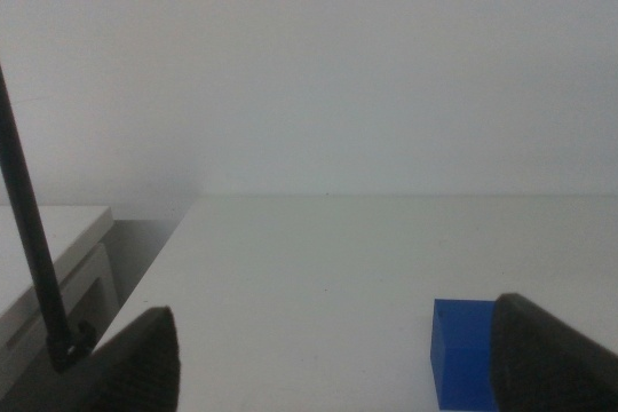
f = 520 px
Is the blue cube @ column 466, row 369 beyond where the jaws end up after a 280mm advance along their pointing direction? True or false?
false

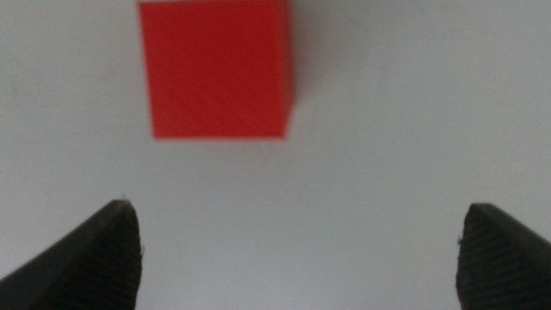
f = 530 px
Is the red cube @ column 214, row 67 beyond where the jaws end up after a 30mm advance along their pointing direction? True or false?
true

